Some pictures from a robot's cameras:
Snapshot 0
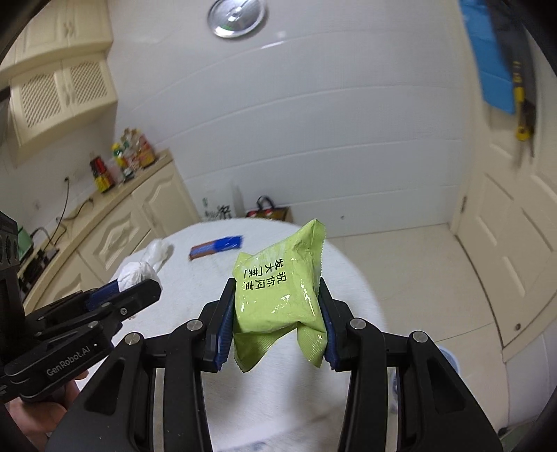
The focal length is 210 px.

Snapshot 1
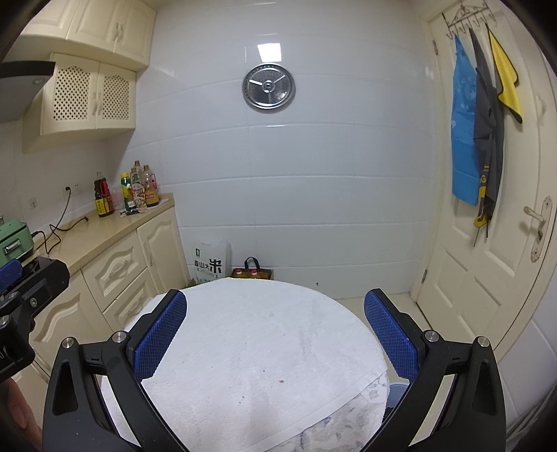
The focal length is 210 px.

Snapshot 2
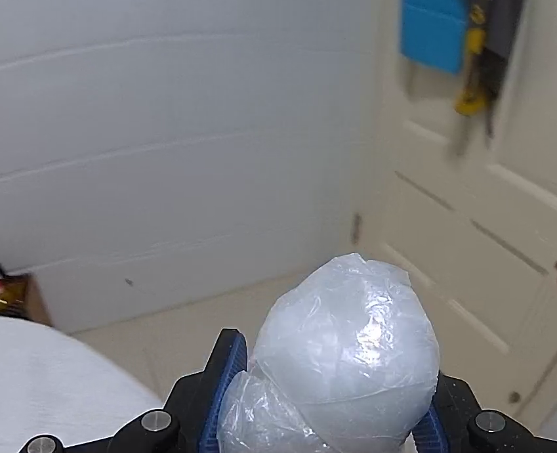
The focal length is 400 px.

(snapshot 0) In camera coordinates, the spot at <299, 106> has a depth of 89 cm.
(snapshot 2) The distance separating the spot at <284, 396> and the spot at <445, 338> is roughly 133 cm.
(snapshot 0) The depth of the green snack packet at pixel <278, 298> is 9 cm.
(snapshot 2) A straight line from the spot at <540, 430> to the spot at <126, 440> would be 131 cm long.
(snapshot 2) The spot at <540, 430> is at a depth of 93 cm.
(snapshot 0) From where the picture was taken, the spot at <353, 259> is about 116 cm away.
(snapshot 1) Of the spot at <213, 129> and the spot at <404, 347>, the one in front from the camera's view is the spot at <404, 347>.
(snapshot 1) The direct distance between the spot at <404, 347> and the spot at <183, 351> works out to 41 cm.
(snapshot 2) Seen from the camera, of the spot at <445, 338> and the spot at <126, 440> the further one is the spot at <445, 338>.
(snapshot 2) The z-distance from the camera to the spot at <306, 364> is 9 cm.
